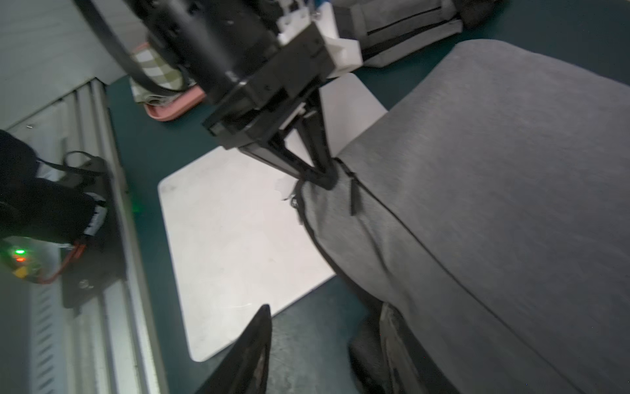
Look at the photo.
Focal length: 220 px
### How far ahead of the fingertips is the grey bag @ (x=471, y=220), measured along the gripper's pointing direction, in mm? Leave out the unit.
101

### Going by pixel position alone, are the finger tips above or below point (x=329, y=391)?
above

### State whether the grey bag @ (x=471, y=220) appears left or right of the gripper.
right

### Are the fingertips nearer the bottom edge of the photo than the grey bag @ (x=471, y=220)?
yes

